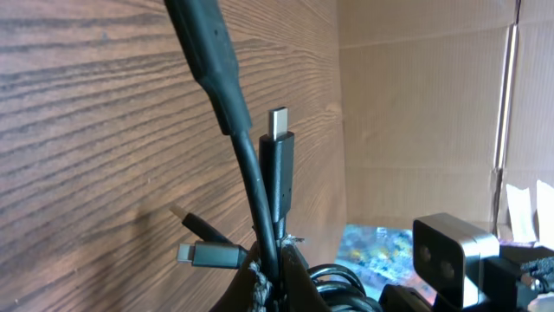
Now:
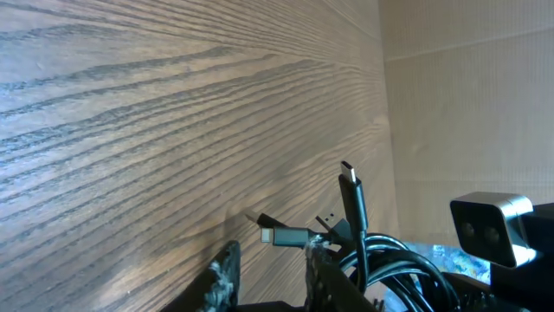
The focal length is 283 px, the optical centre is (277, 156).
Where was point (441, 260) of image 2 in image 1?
[383, 241]
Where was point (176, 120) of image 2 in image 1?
[87, 96]
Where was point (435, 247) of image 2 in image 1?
[379, 229]
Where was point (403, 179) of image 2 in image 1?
[353, 166]
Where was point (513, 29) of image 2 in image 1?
[455, 27]
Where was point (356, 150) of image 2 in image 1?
[306, 136]
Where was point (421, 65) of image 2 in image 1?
[374, 55]
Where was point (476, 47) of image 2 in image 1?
[423, 41]
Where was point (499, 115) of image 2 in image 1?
[440, 108]
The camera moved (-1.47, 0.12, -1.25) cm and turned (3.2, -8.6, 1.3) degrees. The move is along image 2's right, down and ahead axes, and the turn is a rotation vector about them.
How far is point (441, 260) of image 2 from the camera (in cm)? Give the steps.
Same point in image 1: (383, 241)
Lens distortion: small
Corrected for the turn = (383, 241) rotated by (-3.2, 8.6, -1.3) degrees = (440, 262)
Shift in y = 262 − 260 = 2 px, too small to triangulate
Depth ≈ 90.1 cm
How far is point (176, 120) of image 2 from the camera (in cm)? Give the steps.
Same point in image 1: (87, 96)
Lens distortion: small
Corrected for the turn = (87, 96) rotated by (-3.2, 8.6, -1.3) degrees = (144, 120)
Shift in x = 144 − 176 = -32 px
Pixels from centre = 144 − 277 = -133 px
Depth = (focal length × move right − pixels from centre × move ahead) ÷ shift = (283 × (-1.47) − (-133) × (-1.25)) ÷ (-32) = (-416.01 − 166.25) ÷ (-32) = -582.26 ÷ (-32) = 18.2 cm
